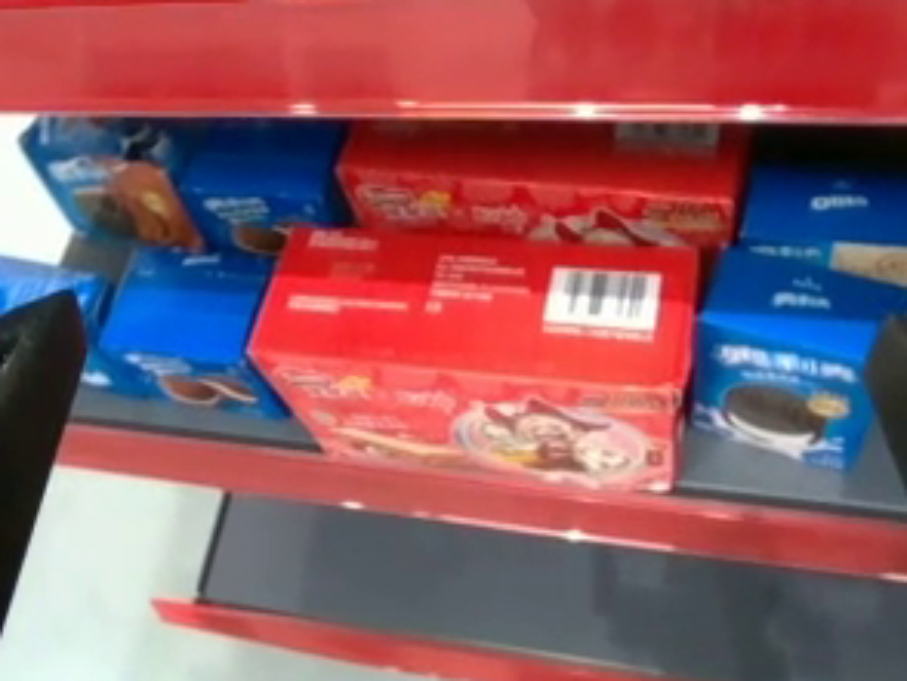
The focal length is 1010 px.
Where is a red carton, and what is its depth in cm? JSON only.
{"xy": [479, 355], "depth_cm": 53.5}
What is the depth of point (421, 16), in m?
0.282
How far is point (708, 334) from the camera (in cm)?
54.1
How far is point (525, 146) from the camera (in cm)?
58.2
